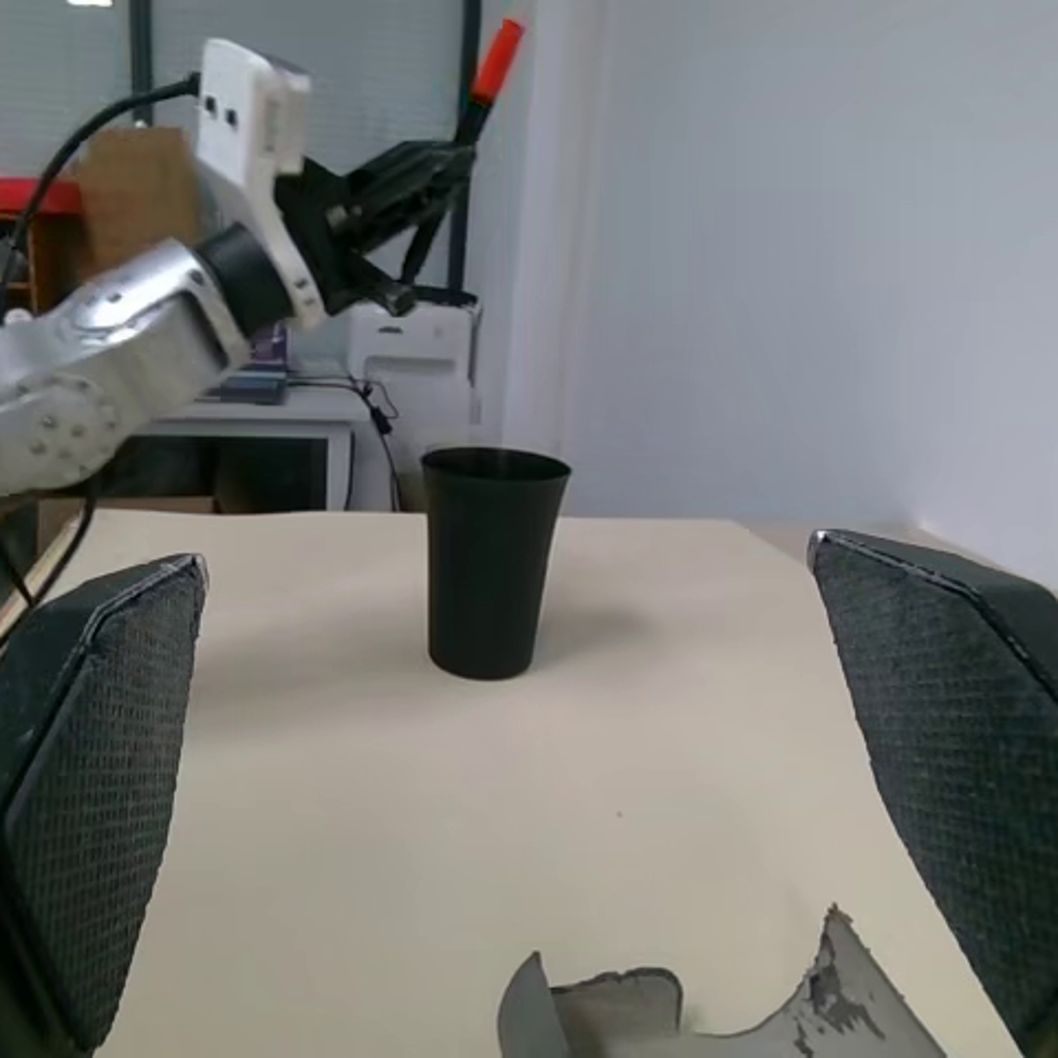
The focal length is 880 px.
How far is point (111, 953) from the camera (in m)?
0.07
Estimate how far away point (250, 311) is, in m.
0.37
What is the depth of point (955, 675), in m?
0.07
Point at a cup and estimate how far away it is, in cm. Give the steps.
Position in the image: (479, 549)
Opposite edges: (430, 564), (547, 564)
Span in the image = 547 - 430 = 117 px
True span ≈ 6.4 cm
Depth = focal length * true span / span in the image = 880 * 6.4 / 117 = 48.1 cm
